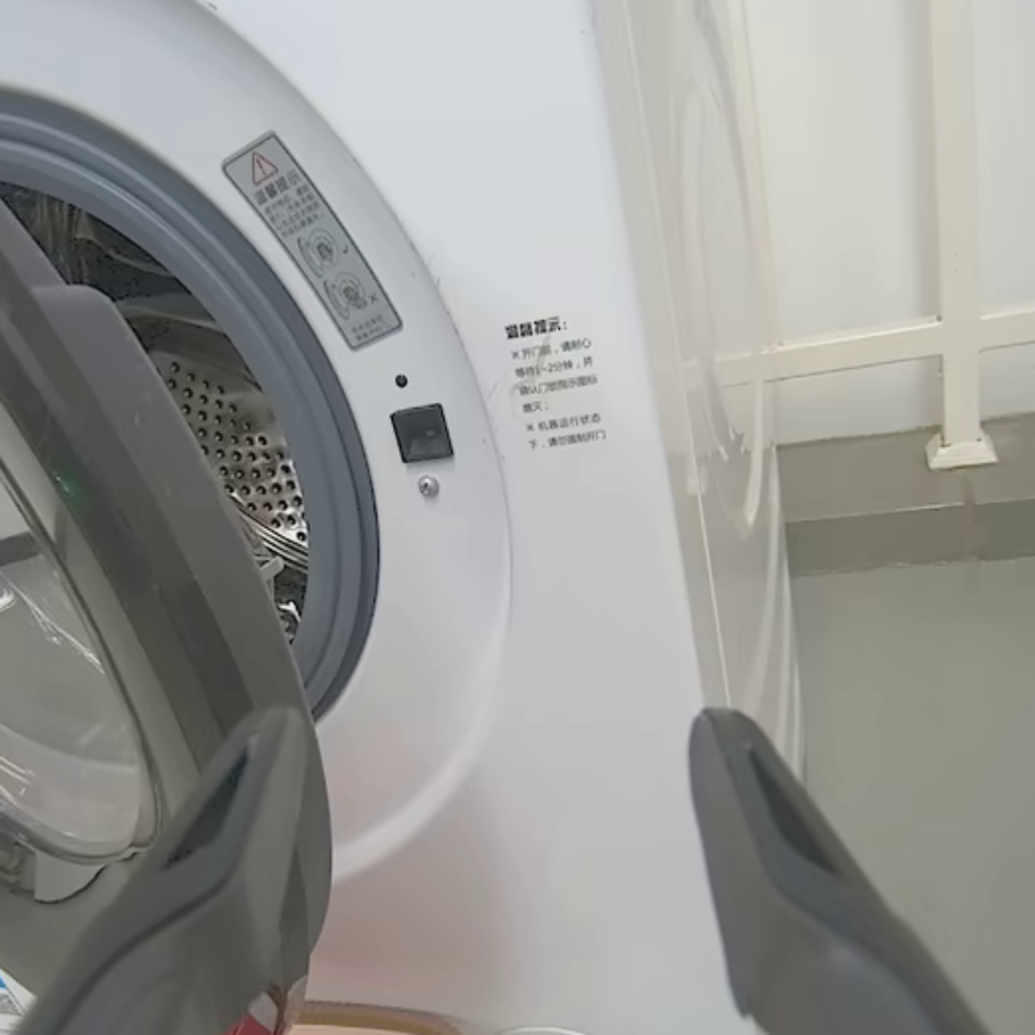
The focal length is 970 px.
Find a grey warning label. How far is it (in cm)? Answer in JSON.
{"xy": [269, 175], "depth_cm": 33.7}
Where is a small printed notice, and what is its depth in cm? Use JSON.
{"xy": [551, 354], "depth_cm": 32.3}
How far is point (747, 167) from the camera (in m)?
0.914
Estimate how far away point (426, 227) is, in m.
0.316
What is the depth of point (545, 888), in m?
0.432
